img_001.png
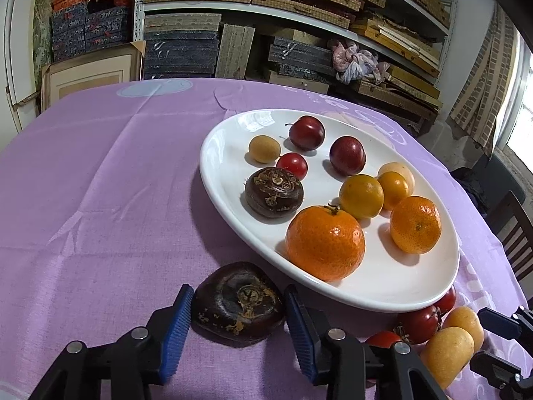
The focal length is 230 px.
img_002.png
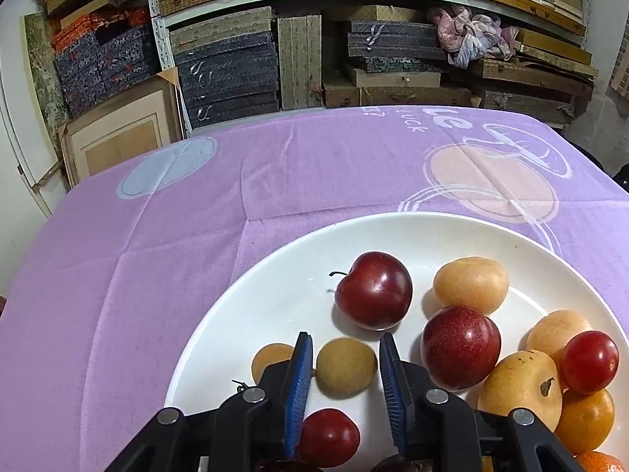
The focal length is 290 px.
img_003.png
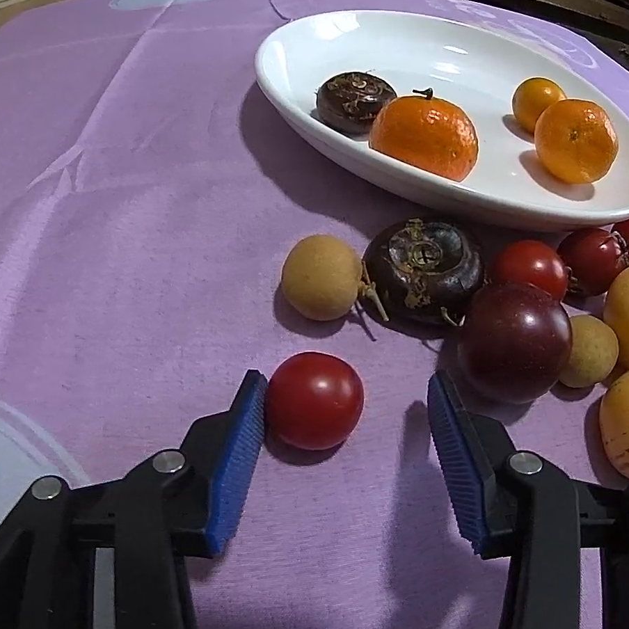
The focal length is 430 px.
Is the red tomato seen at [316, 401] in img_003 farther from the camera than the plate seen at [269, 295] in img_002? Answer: Nope.
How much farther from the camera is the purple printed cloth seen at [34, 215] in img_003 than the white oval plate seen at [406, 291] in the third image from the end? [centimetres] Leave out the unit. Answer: 3.3
